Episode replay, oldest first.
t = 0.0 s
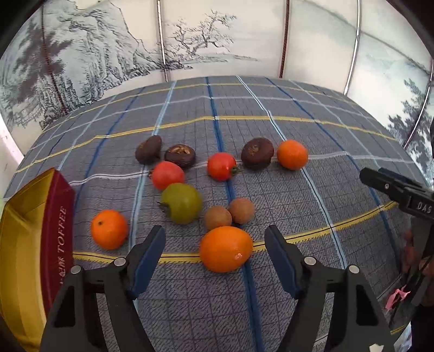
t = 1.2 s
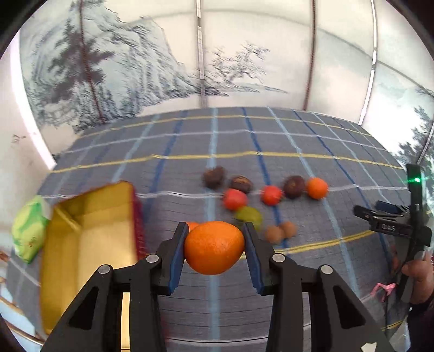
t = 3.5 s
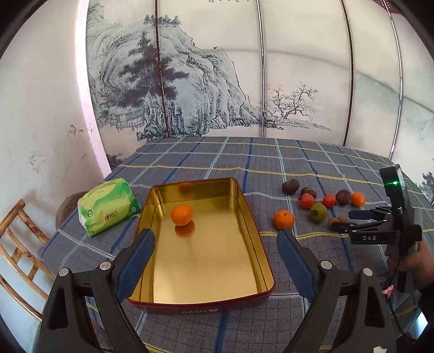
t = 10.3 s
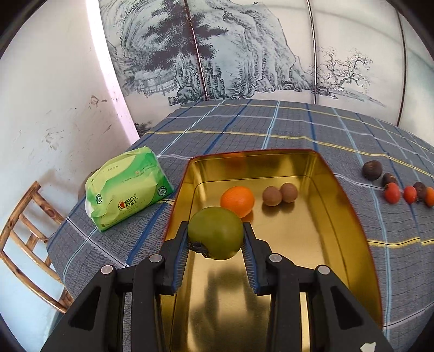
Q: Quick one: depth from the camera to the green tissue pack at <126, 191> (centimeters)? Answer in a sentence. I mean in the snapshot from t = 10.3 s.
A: The distance from the camera to the green tissue pack at <126, 191> is 20.0 cm.
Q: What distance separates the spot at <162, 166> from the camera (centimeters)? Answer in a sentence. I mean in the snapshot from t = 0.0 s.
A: The scene depth at the spot at <162, 166> is 16.6 cm.
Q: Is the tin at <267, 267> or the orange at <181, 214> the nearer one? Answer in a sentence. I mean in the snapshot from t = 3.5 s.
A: Of the tin at <267, 267> and the orange at <181, 214>, the shallower in depth is the tin.
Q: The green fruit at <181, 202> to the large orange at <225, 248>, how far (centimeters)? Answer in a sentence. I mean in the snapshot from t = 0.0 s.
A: The 3D distance between the green fruit at <181, 202> and the large orange at <225, 248> comes to 5.2 cm.
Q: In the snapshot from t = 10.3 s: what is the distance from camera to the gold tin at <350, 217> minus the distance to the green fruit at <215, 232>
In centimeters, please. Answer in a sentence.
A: Seen from the camera, the gold tin at <350, 217> lies further off than the green fruit at <215, 232> by about 2.6 cm.
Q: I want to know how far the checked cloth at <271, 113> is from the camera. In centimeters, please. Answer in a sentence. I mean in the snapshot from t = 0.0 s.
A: The camera's distance to the checked cloth at <271, 113> comes out to 29.5 cm.
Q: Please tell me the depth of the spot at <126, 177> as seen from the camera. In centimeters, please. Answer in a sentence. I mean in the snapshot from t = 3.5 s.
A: The camera's distance to the spot at <126, 177> comes out to 46.7 cm.
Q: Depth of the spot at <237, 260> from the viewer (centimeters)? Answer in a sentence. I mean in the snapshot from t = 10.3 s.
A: Judging by eye, the spot at <237, 260> is 15.7 cm from the camera.
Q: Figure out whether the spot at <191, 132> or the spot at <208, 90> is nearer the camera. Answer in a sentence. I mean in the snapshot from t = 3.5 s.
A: Of the spot at <208, 90> and the spot at <191, 132>, the lower depth value goes to the spot at <208, 90>.
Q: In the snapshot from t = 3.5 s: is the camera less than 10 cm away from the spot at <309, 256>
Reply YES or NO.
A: YES.
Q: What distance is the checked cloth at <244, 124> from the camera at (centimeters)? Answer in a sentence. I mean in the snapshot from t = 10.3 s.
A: Along the camera's viewing axis, the checked cloth at <244, 124> is 38.8 cm out.
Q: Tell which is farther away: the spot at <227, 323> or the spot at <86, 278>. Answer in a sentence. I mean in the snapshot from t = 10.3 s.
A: Ranking the spot at <227, 323> and the spot at <86, 278> by depth, the farther comes out as the spot at <86, 278>.
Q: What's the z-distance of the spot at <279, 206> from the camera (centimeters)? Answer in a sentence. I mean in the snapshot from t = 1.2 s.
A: The spot at <279, 206> appears at a camera distance of 25.2 cm.
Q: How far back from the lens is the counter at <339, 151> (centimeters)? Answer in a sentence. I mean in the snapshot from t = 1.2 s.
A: Relative to the camera, the counter at <339, 151> sits at a depth of 36.9 cm.
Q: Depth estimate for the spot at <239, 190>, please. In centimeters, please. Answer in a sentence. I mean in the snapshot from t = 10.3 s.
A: The range from the camera to the spot at <239, 190> is 18.4 cm.
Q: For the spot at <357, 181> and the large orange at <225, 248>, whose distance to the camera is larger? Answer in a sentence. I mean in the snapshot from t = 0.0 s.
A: As for the spot at <357, 181> and the large orange at <225, 248>, the farther away is the spot at <357, 181>.
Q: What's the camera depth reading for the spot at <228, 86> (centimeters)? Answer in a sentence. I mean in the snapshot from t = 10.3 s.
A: The z-distance from the camera to the spot at <228, 86> is 63.9 cm.
